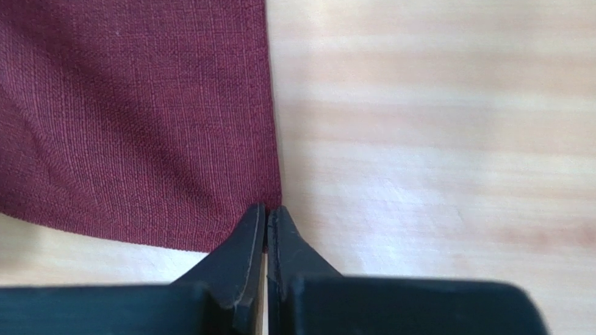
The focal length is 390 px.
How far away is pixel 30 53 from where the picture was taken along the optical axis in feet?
0.419

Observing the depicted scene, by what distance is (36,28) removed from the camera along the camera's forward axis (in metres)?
0.129

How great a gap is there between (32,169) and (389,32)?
0.142m

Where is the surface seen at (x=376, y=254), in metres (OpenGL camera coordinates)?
(0.030, -0.033, -0.153)

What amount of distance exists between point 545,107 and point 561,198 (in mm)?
34

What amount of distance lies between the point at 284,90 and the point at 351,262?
7.0 cm

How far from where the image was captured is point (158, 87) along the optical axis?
0.456 feet

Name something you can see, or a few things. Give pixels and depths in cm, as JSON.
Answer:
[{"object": "napkin", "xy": [109, 90], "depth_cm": 13.7}]

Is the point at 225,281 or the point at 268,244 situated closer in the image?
the point at 225,281

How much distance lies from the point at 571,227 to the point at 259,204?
0.116 m

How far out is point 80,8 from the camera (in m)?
0.133

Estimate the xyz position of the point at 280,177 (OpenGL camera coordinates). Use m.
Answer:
(-0.007, -0.004, -0.147)

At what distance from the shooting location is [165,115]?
0.141 m

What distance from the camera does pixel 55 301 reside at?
0.032 metres

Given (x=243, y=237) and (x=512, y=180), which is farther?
(x=512, y=180)

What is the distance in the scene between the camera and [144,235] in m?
0.150

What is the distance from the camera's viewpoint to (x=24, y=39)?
127 millimetres

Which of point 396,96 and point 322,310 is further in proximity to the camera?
point 396,96
